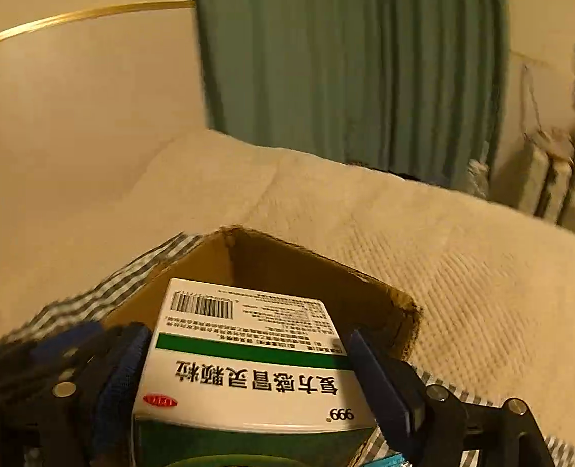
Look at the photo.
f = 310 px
Does this frame include the cream bedspread?
Answer:
yes
